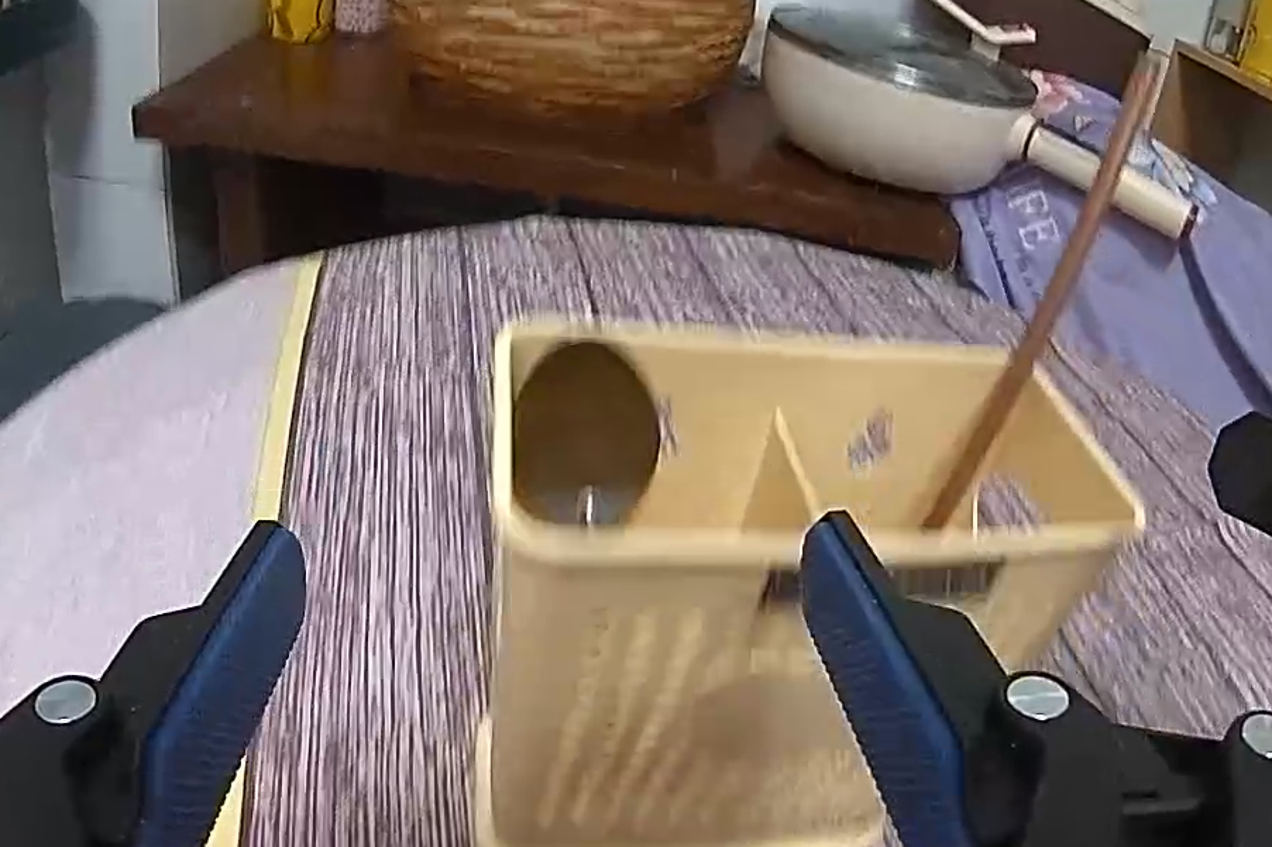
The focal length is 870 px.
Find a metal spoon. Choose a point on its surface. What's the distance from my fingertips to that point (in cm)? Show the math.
Where the fingertips would meet: pixel (554, 525), depth ≈ 13.1 cm
Metal spoon: pixel (584, 423), depth ≈ 20.5 cm
Ahead = object depth - fingertip depth = 20.5 - 13.1 = 7.4 cm
Right of the fingertips ≈ 0.7 cm
Down from the fingertips ≈ -0.5 cm
Distance = √(ahead² + right² + down²) = √(7.4² + 0.7² + (-0.5)²) = 7.4 cm
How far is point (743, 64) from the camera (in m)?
1.06
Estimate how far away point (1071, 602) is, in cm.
16.3
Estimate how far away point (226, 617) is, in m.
0.09
